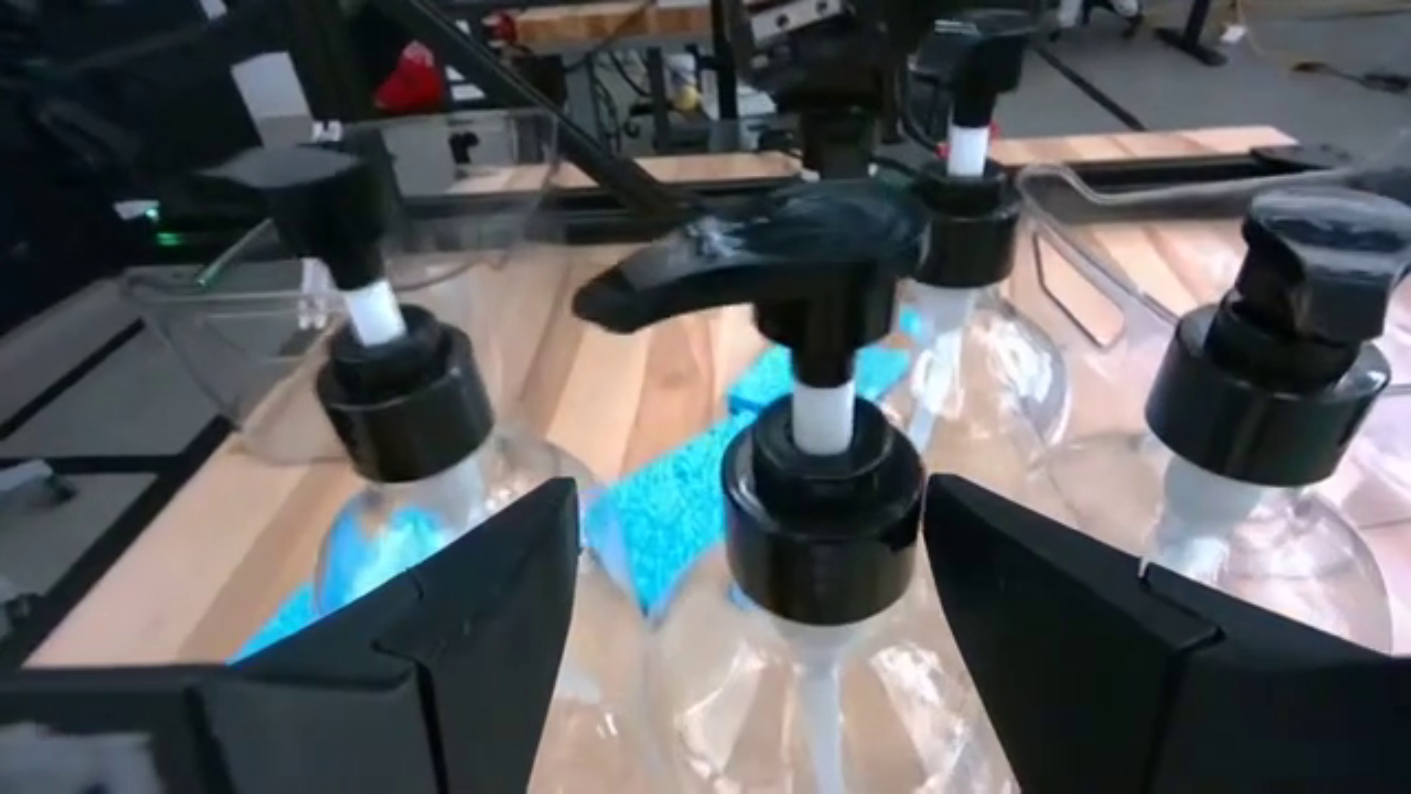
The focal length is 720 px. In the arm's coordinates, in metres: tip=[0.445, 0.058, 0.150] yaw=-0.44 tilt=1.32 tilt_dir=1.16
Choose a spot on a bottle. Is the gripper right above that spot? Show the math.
Bottle: pixel (810, 684)
Spot straight below the gripper: (773, 521)
Gap right in the picture ≈ 0.002 m
Gap up in the picture ≈ -0.013 m
Picture right, in the arm's axes = (cos(yaw), sin(yaw)) = (cos(-0.44), sin(-0.44)) = (0.905, -0.426)
Picture up, in the arm's axes = (-sin(yaw), cos(yaw)) = (0.426, 0.905)
Move = gap right · picture right + gap up · picture up = 0.002 · (0.905, -0.426) + (-0.013) · (0.426, 0.905) = (-0.004, -0.013) m
New position = tip + move = (0.445, 0.058) + (-0.004, -0.013) = (0.441, 0.045) m
Length of the move = √((-0.004)² + (-0.013)²) = 0.014 m
Lined up (within 0.02 m)? 0.014 < 0.02, so yes
